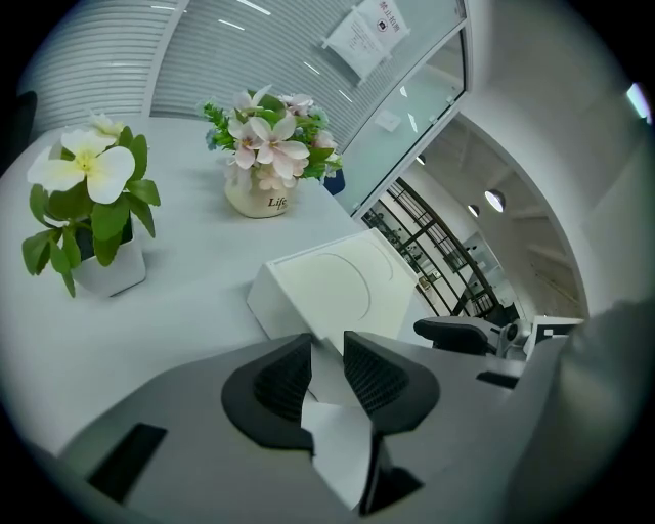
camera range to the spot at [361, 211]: 2079 mm
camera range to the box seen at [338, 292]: 153 mm
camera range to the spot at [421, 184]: 3800 mm
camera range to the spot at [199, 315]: 121 mm
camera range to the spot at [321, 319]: 122 mm
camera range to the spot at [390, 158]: 1608 mm
